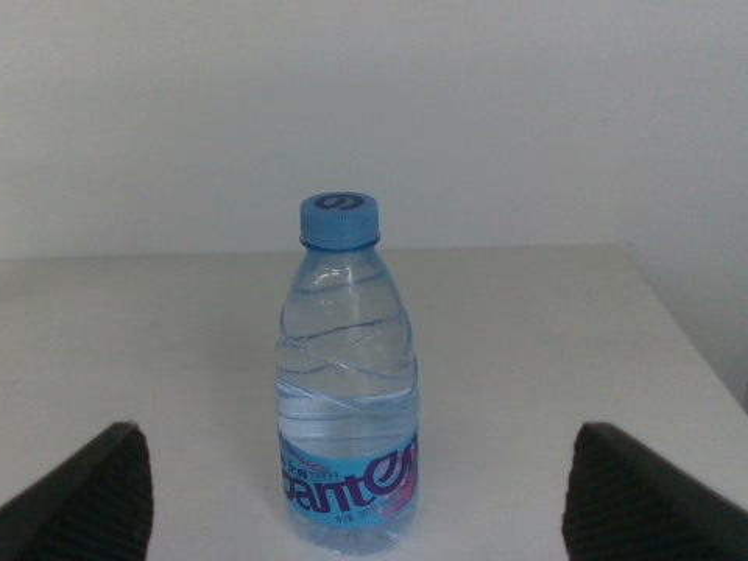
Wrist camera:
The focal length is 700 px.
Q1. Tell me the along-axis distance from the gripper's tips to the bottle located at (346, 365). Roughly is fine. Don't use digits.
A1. fifteen centimetres

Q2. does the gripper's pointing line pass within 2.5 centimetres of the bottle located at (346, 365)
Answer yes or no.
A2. no

